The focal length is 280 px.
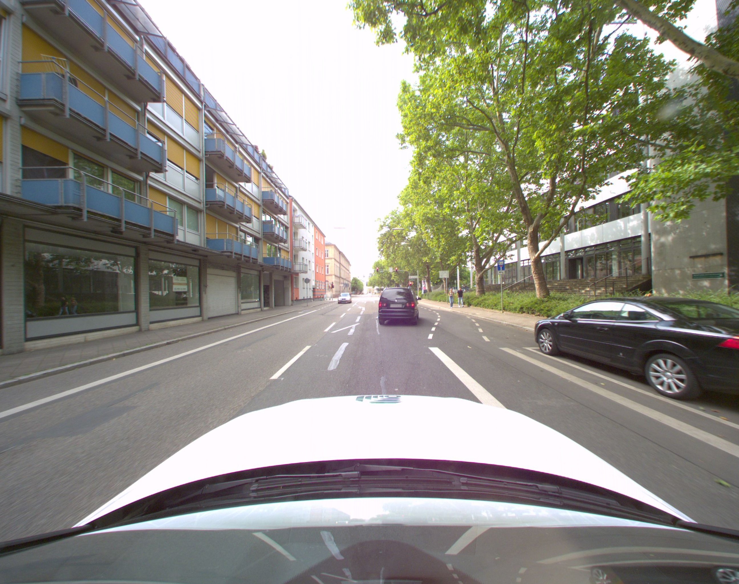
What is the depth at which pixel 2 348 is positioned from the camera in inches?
270

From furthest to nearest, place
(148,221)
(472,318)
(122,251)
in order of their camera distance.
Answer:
1. (472,318)
2. (122,251)
3. (148,221)

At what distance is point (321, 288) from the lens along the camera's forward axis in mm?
49283

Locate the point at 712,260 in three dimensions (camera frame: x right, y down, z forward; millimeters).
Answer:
(16037, -1417, 13146)

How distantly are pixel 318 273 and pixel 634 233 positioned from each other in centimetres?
3883

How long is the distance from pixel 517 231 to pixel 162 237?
19.5 m

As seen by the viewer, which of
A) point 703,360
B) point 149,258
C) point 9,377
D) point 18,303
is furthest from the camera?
point 149,258

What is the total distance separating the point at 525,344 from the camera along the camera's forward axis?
784cm

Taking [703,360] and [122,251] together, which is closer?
[703,360]

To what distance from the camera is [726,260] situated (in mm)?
12656

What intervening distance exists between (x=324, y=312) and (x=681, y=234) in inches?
861

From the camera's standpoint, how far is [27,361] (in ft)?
21.4

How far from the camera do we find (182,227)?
13698 millimetres

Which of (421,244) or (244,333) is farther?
(421,244)

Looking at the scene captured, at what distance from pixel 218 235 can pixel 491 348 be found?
16554 millimetres

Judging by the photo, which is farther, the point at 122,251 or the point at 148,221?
the point at 122,251

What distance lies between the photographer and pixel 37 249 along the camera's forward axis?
8.62 m

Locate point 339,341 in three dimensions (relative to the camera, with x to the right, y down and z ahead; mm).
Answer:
(-1101, 1565, 8557)

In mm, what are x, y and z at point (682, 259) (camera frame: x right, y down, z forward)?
(16051, -1587, 14428)

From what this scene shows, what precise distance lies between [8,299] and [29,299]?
0.47 meters

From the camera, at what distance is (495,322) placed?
13.8m

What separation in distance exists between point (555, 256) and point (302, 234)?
31.1 metres

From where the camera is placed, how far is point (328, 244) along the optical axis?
70.9 m
